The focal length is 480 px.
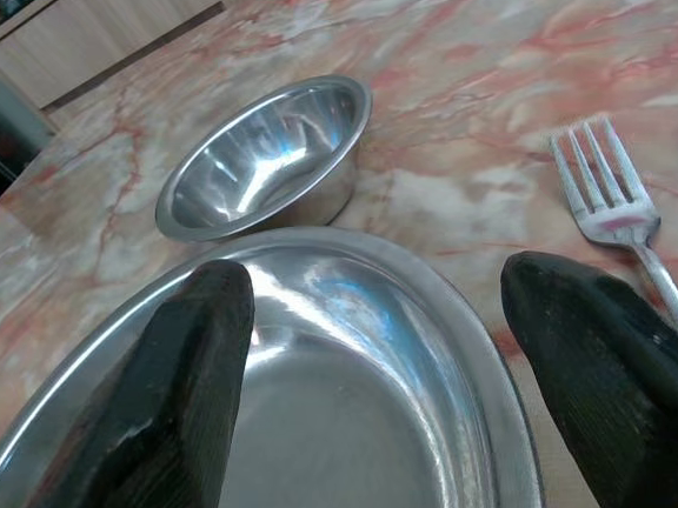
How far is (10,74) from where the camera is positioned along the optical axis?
105.6cm

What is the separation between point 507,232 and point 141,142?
42.4cm

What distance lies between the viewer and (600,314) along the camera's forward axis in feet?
0.230

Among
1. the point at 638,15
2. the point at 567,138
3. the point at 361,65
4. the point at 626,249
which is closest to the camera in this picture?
the point at 626,249

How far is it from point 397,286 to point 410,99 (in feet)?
0.600

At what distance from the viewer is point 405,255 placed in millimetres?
138

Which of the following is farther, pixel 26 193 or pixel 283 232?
pixel 26 193

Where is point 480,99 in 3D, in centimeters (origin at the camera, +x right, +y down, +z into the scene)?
(7.6, -8.3, 25.2)

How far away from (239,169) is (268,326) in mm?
117

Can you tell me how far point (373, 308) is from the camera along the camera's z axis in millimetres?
150

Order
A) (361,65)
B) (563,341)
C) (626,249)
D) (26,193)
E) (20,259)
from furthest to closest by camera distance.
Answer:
(26,193)
(20,259)
(361,65)
(626,249)
(563,341)

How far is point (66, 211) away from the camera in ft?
1.501

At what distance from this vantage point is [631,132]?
0.185 meters

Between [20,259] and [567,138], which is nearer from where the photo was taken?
[567,138]

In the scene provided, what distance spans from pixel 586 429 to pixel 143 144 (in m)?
0.496

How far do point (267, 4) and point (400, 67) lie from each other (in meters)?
0.428

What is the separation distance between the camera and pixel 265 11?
63.3 cm

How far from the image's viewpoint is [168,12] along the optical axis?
92.5 cm

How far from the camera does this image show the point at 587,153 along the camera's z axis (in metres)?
0.189

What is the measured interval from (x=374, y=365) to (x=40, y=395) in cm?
12.9

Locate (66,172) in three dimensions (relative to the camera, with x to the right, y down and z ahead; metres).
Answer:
(-0.327, -0.098, 0.557)

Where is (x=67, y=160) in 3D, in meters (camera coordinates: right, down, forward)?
(-0.347, -0.119, 0.593)

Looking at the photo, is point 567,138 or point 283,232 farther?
point 567,138
